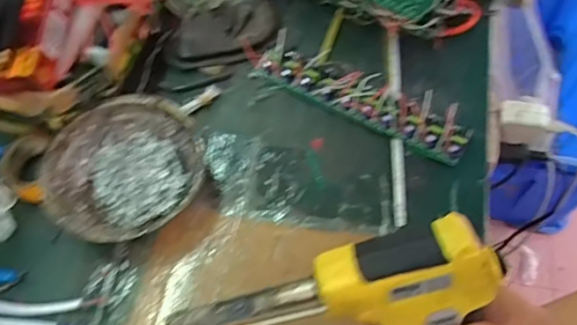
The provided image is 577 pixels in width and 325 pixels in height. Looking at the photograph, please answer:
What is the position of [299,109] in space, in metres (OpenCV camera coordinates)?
(0.010, -0.048, 0.473)

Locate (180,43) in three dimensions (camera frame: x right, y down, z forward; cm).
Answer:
(-10.4, -11.4, 50.5)

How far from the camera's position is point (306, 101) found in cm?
47.4

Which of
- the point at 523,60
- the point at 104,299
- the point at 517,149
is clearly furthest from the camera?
the point at 523,60

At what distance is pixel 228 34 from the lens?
50.7 centimetres

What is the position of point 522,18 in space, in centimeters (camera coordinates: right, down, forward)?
(24.2, -14.8, 53.7)

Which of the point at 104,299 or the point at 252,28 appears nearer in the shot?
the point at 104,299

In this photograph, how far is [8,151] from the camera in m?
0.442

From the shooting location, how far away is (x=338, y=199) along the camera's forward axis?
42.7cm

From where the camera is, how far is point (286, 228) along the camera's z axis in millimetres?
411

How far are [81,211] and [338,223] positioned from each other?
0.683ft

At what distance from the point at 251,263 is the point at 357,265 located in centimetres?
16.2

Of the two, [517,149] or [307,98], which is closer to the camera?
[307,98]

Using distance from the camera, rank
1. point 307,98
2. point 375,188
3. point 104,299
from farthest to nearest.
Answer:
point 307,98 > point 375,188 > point 104,299

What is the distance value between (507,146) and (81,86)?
40.7cm

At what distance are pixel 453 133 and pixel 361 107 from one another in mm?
81

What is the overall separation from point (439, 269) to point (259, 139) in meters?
0.252

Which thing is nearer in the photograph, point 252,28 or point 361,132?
point 361,132

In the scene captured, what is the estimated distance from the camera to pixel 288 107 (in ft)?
1.556

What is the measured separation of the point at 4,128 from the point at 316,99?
0.282 meters

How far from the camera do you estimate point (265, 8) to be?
523 mm

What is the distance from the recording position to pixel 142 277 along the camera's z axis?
0.398 meters

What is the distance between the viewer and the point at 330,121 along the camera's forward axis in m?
0.465
